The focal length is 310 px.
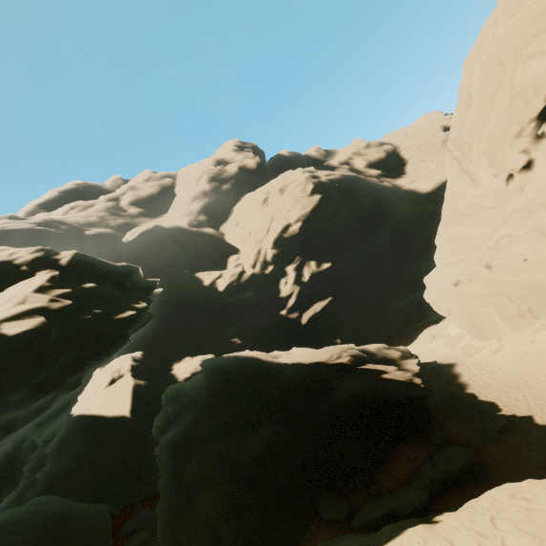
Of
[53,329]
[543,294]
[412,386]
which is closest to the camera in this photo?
[53,329]

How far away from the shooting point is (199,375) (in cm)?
2443

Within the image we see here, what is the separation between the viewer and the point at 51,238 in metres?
60.7

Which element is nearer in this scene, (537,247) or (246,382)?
(246,382)

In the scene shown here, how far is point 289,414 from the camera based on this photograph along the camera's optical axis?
1798 cm

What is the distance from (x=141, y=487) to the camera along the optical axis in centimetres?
3124

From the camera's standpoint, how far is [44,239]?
60.1m

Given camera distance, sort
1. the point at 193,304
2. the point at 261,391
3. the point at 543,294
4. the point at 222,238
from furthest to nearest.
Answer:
the point at 222,238 → the point at 193,304 → the point at 543,294 → the point at 261,391

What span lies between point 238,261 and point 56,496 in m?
42.7

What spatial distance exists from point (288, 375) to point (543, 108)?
2397 cm

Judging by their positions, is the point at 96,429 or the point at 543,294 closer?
the point at 543,294

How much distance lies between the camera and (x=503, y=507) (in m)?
6.19

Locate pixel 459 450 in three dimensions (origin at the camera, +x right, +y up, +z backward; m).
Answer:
(8.93, -8.52, -14.59)

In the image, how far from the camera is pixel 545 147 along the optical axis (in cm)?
2100

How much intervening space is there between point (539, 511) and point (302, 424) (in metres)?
12.7

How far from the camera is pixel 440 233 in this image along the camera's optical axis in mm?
32571

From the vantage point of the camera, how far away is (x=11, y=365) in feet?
31.3

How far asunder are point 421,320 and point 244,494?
48027 mm

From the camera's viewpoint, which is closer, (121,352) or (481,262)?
(481,262)

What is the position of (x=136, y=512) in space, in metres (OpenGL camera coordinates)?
(-12.91, -22.68, -28.93)

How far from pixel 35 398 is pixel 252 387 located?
12.2 metres

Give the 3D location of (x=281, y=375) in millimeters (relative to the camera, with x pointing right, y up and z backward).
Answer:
(537, -6772, -20128)

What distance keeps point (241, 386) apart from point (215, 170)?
6914 cm
